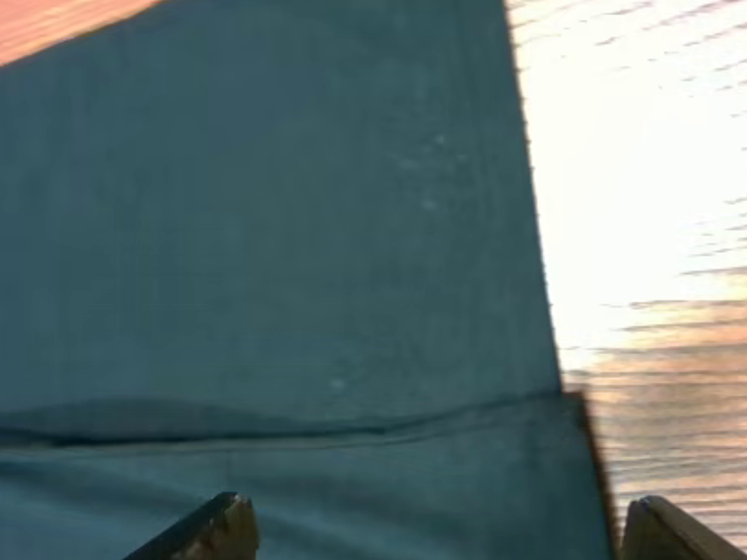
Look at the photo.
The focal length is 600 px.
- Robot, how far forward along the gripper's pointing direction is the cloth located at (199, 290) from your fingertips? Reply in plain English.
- Projected onto the approach axis, the distance from the fingertips to the cloth located at (199, 290) comes to 19.7 cm.
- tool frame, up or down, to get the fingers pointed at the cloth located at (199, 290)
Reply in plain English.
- In the end effector's frame, the vertical direction toward the cloth located at (199, 290) is down.
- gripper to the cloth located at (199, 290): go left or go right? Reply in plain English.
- In this image, the cloth located at (199, 290) sits on the gripper's left.
